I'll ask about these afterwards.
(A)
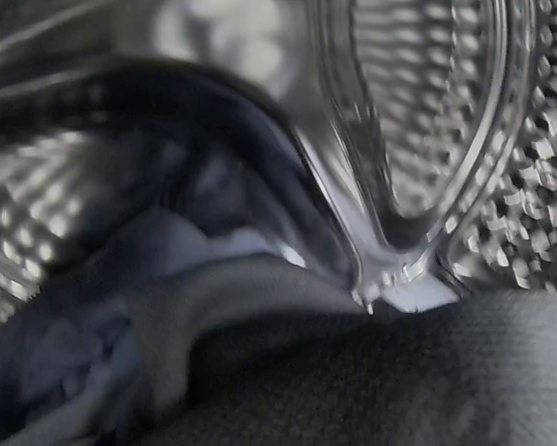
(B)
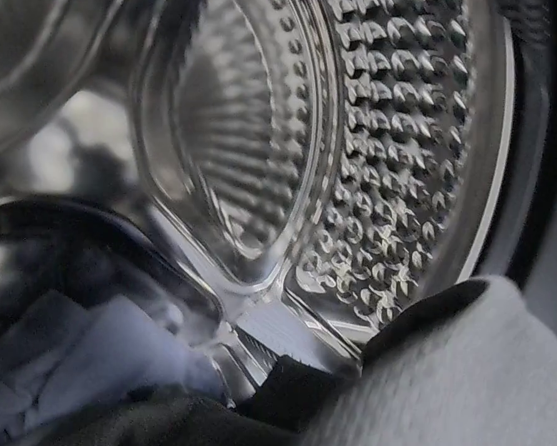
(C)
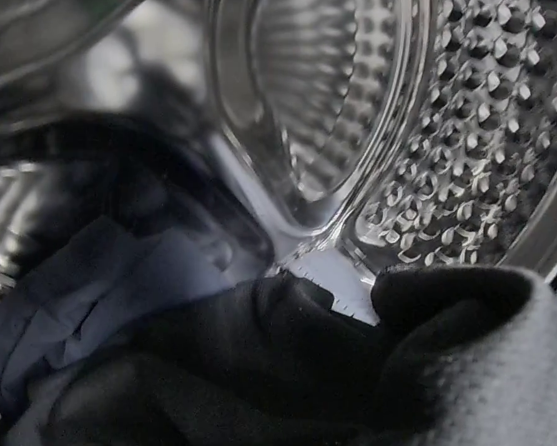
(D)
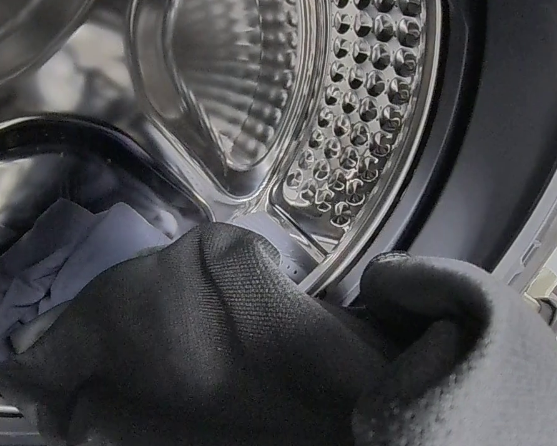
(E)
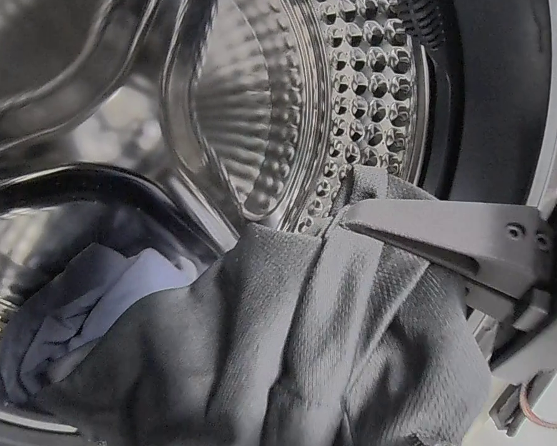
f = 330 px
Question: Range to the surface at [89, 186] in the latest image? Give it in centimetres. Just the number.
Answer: 29.4

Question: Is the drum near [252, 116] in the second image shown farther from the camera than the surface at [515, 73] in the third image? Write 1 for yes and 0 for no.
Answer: 1

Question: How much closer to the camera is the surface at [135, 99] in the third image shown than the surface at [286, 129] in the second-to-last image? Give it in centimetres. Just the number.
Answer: 20.0

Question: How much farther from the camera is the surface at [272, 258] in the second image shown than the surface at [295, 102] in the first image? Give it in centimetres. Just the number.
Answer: 18.4

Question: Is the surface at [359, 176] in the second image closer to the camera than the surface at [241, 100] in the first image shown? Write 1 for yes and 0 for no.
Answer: 0

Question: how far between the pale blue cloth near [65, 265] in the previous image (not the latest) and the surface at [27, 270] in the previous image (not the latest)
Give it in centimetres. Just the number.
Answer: 4.4

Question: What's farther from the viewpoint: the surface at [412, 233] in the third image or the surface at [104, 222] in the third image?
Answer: surface at [412, 233] in the third image

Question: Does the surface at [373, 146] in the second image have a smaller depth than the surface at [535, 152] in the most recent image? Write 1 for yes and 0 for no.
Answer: 0

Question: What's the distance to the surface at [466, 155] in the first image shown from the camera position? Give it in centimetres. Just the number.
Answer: 28.2

